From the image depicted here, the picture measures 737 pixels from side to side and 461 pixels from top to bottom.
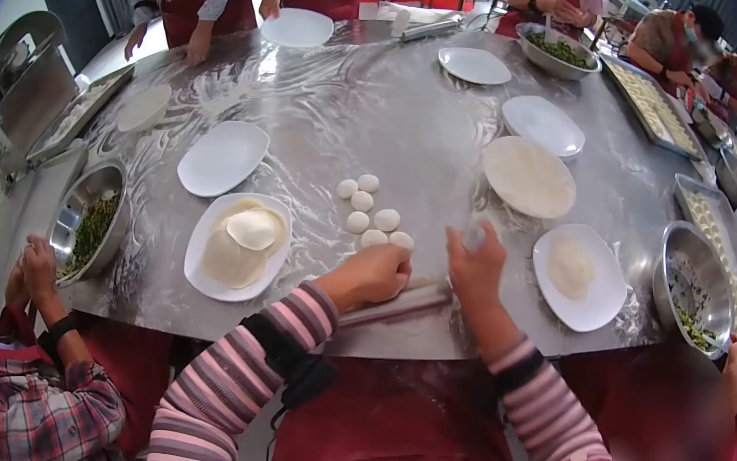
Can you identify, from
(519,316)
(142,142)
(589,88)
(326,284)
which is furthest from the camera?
(589,88)

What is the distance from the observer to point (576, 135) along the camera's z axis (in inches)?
21.70

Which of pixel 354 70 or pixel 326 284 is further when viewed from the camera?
pixel 354 70

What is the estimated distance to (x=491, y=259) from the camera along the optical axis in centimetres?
34.5

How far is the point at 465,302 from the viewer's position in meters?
0.36

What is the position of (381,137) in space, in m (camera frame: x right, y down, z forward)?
(0.023, -0.176, 0.588)

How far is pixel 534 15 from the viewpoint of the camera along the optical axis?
89.2 centimetres

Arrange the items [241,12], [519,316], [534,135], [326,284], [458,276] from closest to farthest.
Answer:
[326,284] → [458,276] → [519,316] → [534,135] → [241,12]

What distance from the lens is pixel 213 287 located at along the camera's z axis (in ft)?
1.41

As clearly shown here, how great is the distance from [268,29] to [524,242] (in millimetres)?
780

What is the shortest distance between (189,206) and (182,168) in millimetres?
87

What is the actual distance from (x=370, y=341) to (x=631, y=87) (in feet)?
4.04

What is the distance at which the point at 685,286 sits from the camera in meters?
0.43

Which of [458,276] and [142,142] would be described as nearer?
[458,276]

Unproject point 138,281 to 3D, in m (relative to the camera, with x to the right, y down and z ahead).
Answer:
(-0.420, 0.079, 0.460)

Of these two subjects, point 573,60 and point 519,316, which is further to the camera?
point 573,60

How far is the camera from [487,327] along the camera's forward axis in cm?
34.6

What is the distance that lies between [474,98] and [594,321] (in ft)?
1.76

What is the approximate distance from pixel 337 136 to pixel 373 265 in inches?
13.27

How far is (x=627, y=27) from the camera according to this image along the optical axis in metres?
1.73

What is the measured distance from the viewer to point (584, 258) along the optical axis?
0.45 meters

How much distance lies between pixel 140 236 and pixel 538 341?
2.389 ft

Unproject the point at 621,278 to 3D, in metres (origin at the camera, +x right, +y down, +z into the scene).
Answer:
(0.443, 0.075, 0.424)
